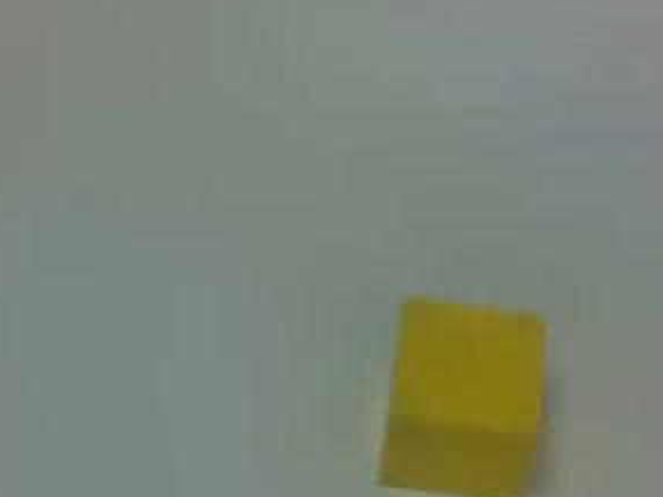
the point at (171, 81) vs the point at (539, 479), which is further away The point at (171, 81)
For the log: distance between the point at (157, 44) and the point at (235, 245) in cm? 10.2 centimetres
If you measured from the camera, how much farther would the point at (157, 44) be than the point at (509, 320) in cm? 11.8 centimetres
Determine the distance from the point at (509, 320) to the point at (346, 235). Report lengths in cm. 8.1 centimetres
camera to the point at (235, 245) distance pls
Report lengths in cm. 45.6 centimetres
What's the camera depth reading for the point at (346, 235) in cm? 46.2 centimetres
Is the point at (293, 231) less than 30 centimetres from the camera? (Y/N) N
